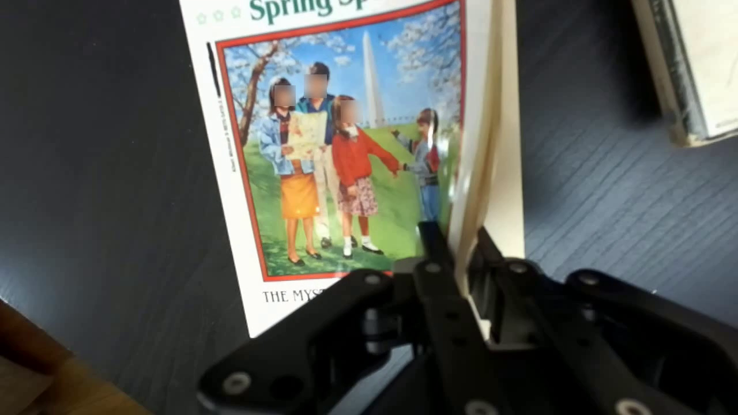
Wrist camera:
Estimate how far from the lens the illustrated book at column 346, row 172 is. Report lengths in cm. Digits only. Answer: 19.0
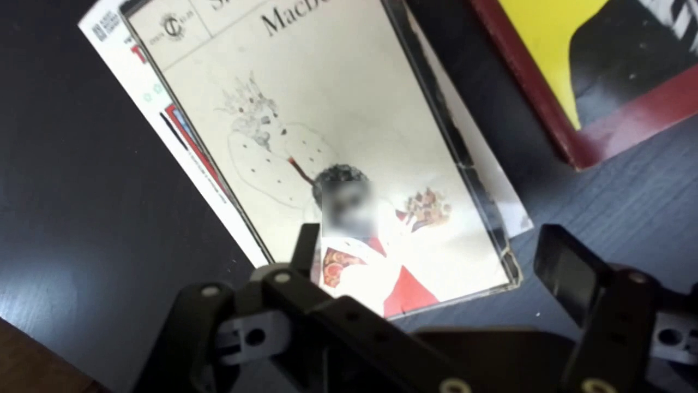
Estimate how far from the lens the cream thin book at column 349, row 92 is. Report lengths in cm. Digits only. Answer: 17.6
